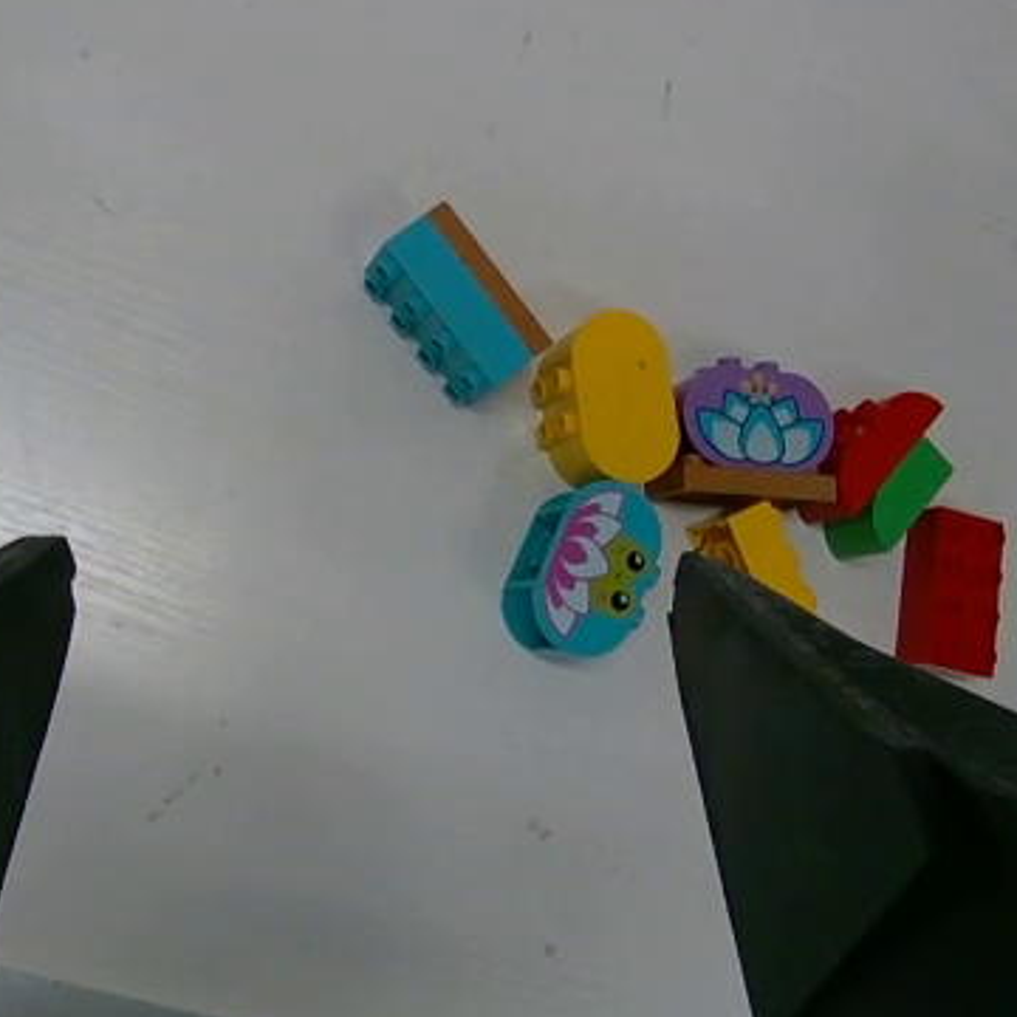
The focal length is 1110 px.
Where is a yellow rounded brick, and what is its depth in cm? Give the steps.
Location: (600, 388)
Endpoints: (594, 318), (614, 478)
Size in the image = sqrt((614 - 594)**2 + (478 - 318)**2) = 161 px
True size ~ 5.7 cm
Depth = focal length * true size / size in the image = 1110 * 5.7 / 161 = 39.3 cm
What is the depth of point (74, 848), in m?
0.348
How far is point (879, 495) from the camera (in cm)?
41.4
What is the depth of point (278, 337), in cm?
39.3
